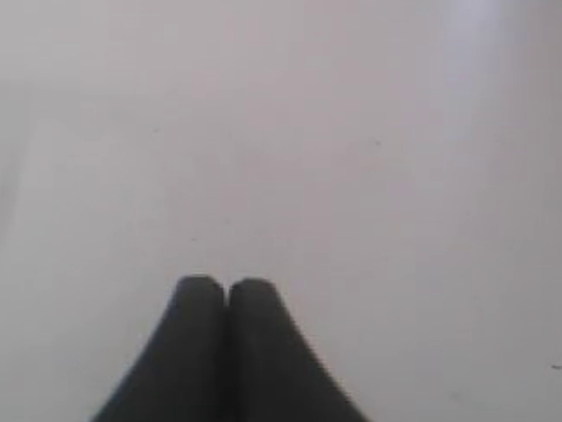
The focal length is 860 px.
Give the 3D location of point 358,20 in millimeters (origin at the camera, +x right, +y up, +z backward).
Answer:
(50, 123, -548)

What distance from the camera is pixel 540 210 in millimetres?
412

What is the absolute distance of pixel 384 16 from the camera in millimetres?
553

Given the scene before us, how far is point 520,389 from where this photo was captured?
0.33 meters

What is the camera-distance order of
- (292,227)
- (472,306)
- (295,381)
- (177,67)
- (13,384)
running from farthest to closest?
(177,67) > (292,227) > (472,306) > (13,384) > (295,381)

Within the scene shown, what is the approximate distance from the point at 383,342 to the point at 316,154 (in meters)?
0.12

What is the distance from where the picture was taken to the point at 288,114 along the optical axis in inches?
18.22

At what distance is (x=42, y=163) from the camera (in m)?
0.42

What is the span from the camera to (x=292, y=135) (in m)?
0.45

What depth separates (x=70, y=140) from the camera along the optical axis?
43.5 centimetres

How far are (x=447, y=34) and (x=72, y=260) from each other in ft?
0.95

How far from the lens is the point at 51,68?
0.49m

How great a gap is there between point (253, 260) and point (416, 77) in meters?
0.18

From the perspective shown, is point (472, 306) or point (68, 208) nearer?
point (472, 306)

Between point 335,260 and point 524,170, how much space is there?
0.12 metres

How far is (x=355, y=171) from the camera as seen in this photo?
16.84 inches

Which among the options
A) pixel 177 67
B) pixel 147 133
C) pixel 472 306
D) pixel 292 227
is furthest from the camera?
pixel 177 67

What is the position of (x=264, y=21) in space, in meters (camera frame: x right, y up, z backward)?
(-0.010, 0.121, -0.542)

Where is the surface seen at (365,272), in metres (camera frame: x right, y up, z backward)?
(0.036, -0.026, -0.375)

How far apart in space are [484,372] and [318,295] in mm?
69

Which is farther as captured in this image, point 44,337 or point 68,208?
point 68,208

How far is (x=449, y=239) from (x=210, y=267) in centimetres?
10.8

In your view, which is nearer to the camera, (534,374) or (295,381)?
(295,381)
